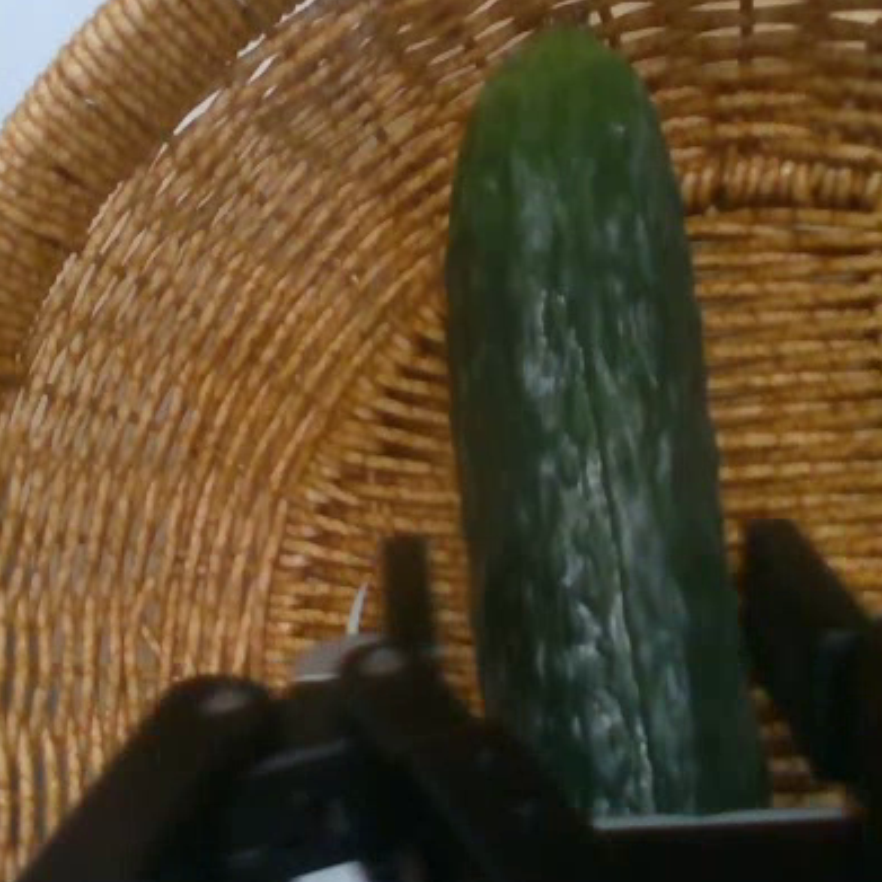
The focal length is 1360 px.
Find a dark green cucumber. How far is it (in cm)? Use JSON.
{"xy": [583, 441], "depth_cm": 18.2}
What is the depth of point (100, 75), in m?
0.202
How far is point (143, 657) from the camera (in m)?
0.240
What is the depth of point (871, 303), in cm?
20.8
